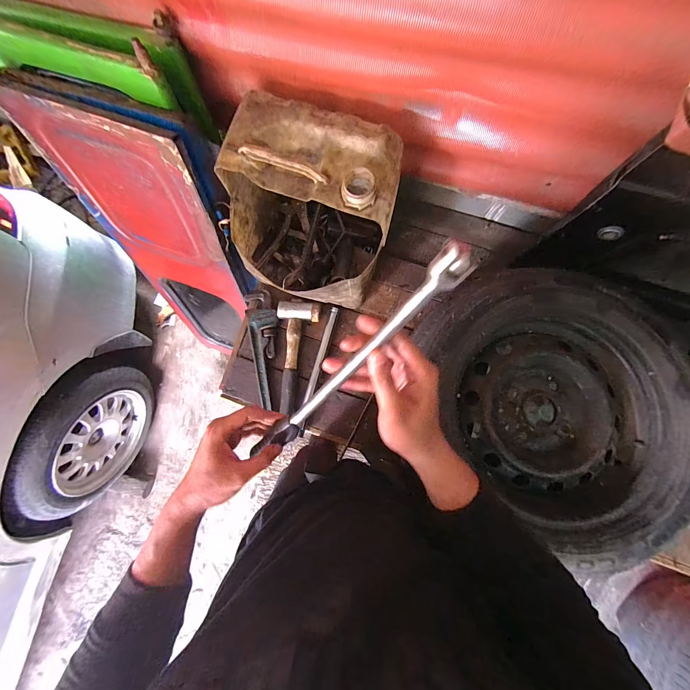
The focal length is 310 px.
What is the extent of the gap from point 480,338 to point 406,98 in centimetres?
41.6

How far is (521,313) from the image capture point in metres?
0.588

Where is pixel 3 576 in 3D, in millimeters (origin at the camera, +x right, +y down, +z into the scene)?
(-1077, 730, 992)

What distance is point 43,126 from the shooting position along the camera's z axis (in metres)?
0.540

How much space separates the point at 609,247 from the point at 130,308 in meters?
1.472

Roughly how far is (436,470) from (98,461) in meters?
1.400

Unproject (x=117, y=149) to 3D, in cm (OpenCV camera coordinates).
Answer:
(-38.9, -33.4, 53.7)

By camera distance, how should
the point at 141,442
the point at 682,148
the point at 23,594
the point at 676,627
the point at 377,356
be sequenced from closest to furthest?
the point at 377,356, the point at 682,148, the point at 676,627, the point at 23,594, the point at 141,442

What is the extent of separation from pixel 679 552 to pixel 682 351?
1.466ft

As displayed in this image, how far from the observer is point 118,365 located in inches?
46.59

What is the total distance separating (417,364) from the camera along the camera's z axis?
292 mm

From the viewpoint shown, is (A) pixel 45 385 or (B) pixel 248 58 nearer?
(B) pixel 248 58

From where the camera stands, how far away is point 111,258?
112.1cm

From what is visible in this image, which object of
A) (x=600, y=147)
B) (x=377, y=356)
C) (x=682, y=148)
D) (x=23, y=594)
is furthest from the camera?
(x=23, y=594)

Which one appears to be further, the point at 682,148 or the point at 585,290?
the point at 585,290

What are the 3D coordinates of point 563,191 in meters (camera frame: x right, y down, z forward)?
(0.403, -0.284, 0.581)

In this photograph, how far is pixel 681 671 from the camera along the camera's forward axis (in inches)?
30.54

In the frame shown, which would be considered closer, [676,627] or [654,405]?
[654,405]

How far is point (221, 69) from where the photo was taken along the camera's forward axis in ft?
1.730

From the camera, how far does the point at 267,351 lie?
0.730 meters

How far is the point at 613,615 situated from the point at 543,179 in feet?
4.444

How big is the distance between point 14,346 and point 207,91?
807 mm

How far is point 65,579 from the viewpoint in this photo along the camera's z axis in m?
1.316
